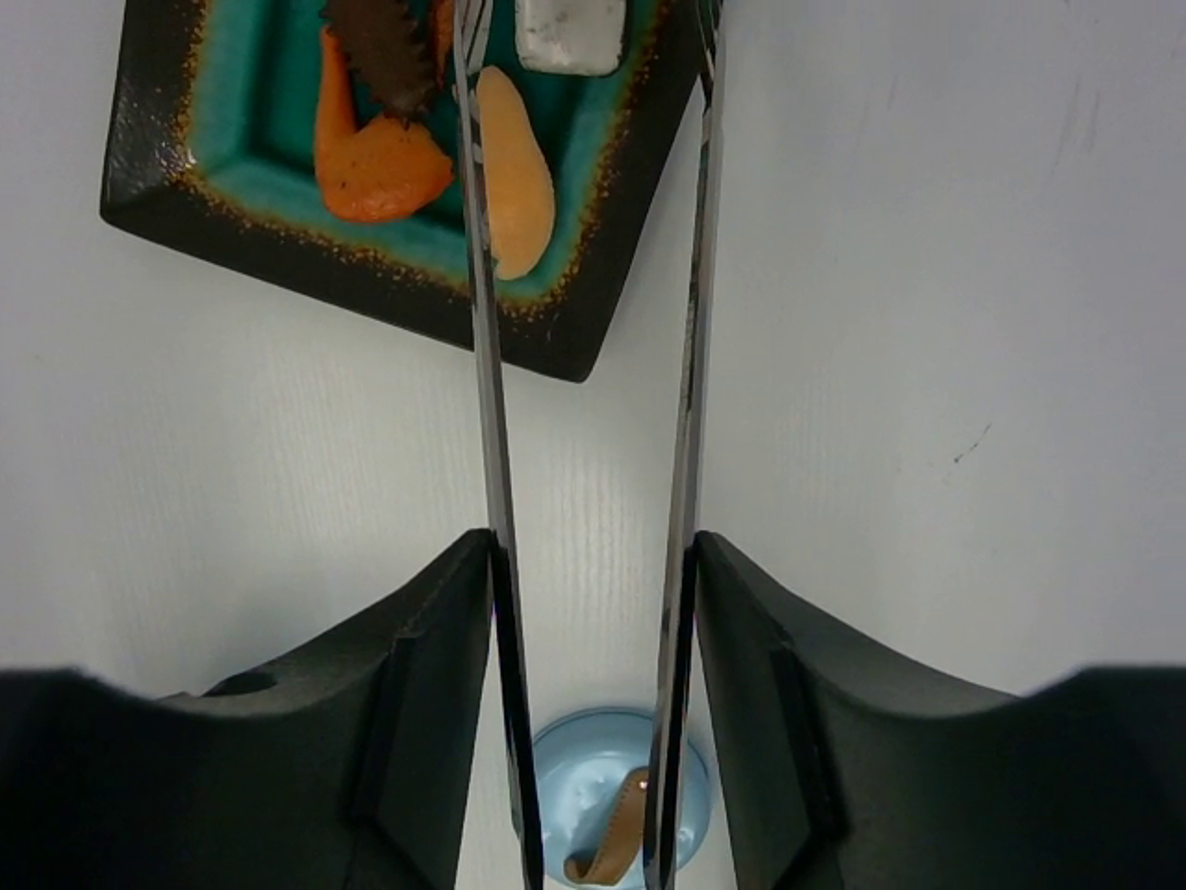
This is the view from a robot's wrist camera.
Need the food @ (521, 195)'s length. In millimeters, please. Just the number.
73

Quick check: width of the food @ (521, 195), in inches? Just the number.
0.9

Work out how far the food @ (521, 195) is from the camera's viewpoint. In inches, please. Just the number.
11.2

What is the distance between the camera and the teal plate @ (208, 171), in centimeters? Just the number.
28.6

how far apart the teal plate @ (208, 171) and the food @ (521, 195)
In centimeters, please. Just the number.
12.6

